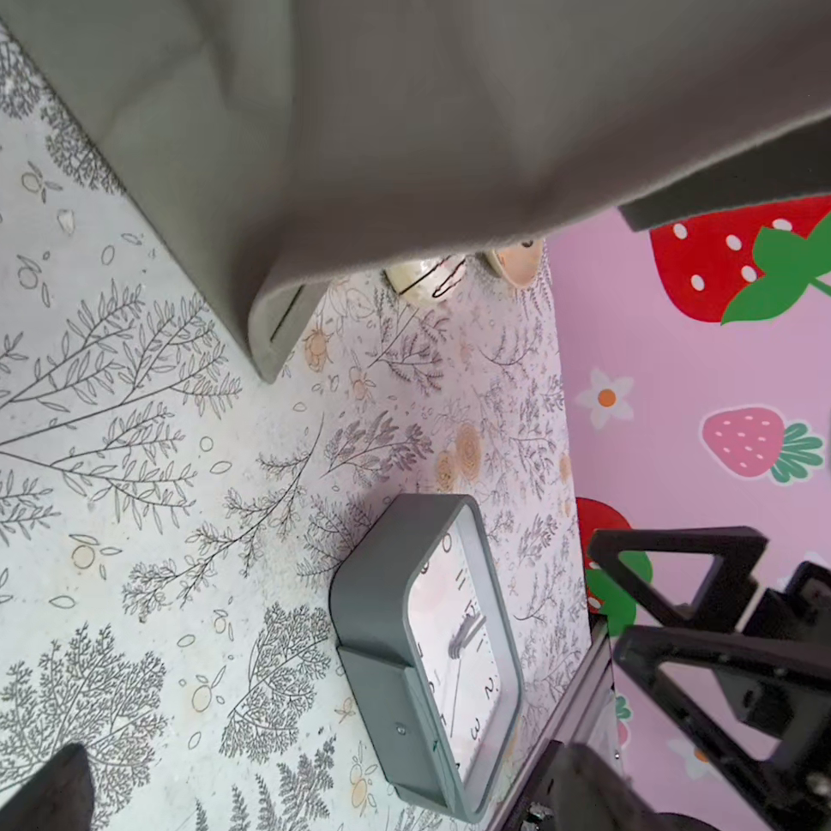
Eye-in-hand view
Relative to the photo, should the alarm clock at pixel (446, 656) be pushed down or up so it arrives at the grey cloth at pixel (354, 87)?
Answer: up
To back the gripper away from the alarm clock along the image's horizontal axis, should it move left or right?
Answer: left
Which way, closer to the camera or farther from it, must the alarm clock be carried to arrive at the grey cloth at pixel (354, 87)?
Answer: closer
